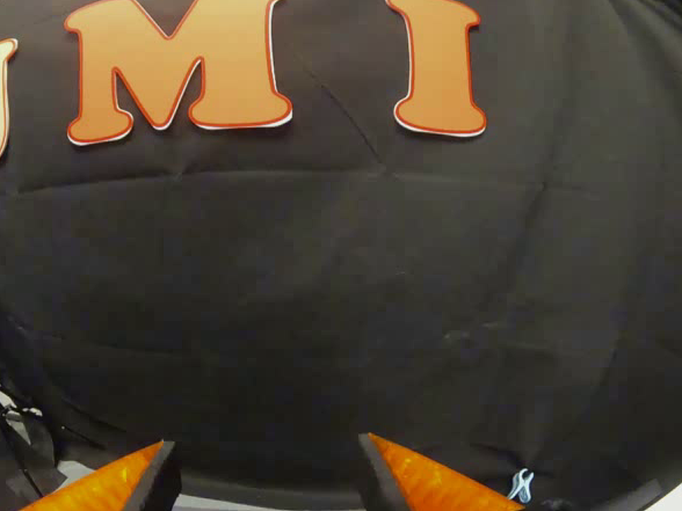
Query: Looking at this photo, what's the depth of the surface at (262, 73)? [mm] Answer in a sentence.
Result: The surface at (262, 73) sits about 483mm away.
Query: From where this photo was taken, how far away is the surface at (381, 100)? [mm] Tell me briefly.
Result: About 521mm from the camera.
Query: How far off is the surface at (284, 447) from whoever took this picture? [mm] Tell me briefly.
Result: Depth: 759mm.
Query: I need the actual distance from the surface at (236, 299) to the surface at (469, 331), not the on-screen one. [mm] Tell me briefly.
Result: ~442mm
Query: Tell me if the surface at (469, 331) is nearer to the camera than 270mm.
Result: no
